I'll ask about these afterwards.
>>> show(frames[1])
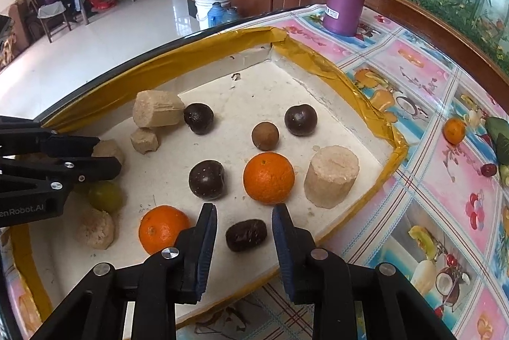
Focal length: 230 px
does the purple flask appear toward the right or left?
right
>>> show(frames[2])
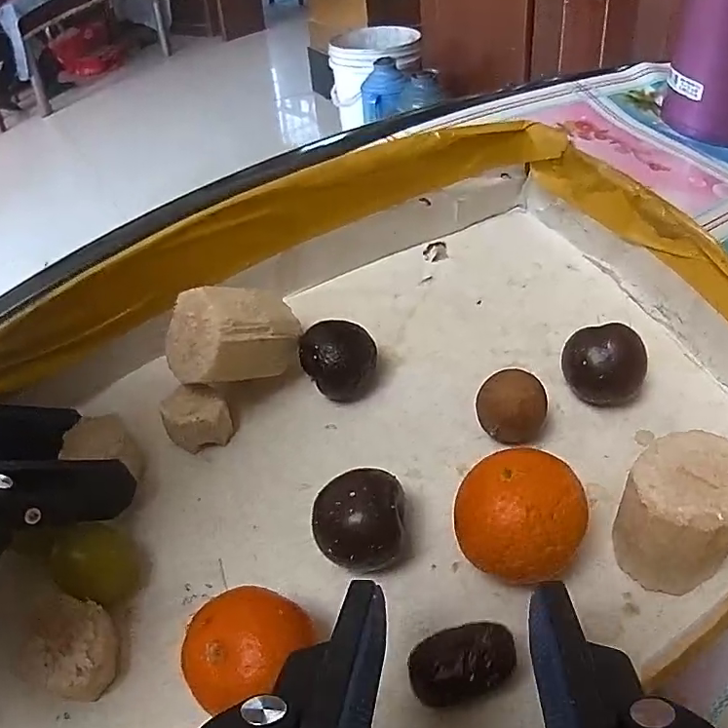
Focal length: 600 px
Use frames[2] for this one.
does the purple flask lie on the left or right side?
right
